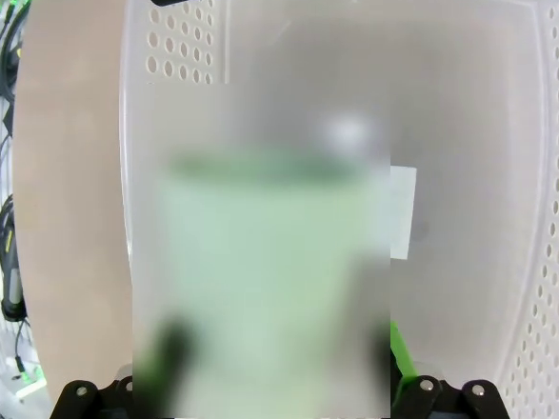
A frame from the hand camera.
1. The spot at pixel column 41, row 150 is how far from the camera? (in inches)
Looks like 10.0 in.
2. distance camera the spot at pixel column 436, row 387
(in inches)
Roughly 3.5 in from the viewpoint.
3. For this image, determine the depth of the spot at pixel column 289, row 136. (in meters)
The depth is 0.196 m.
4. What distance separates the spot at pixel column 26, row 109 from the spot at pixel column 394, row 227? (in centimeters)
32.8 cm
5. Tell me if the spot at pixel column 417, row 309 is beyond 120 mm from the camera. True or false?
true
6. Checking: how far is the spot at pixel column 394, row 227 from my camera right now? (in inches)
Around 7.3 in.
